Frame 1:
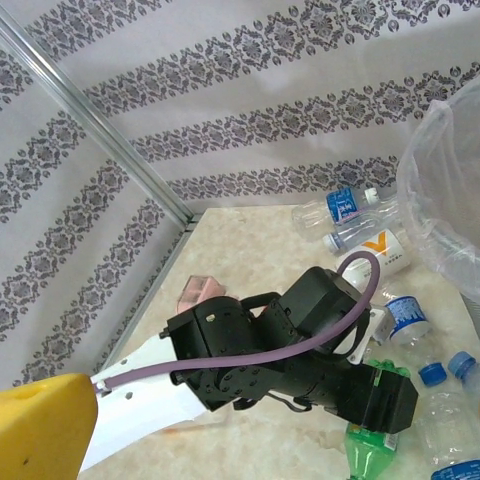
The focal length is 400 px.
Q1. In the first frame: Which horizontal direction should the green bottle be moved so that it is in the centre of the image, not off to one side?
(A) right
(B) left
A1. (B) left

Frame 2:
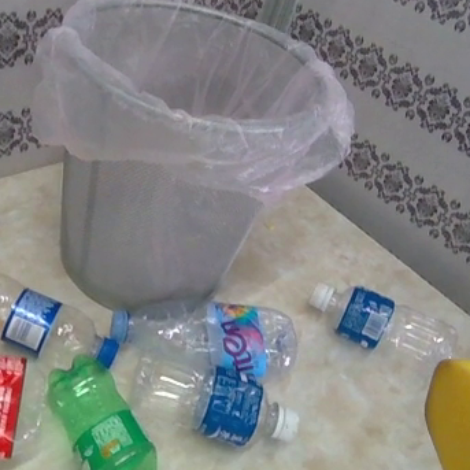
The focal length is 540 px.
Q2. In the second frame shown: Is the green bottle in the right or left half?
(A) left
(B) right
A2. (A) left

